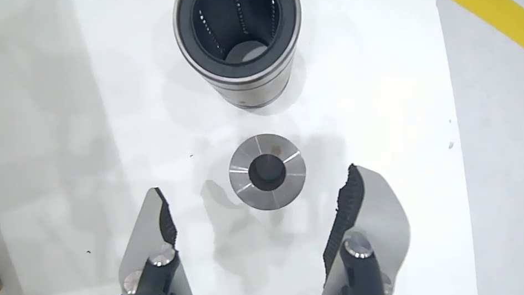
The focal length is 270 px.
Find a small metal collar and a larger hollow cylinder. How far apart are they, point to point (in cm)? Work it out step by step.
Small metal collar: pixel (267, 171), depth ≈ 12.9 cm
Larger hollow cylinder: pixel (237, 31), depth ≈ 15.1 cm
Offset in the image plane ≈ 8.5 cm
Depth offset = 15.1 - 12.9 = 2.2 cm
Distance = √(offset in the image plane² + depth offset²) = √(8.5² + 2.2²) = 8.8 cm
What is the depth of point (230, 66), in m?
0.104
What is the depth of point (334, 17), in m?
0.162
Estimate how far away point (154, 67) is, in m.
0.172
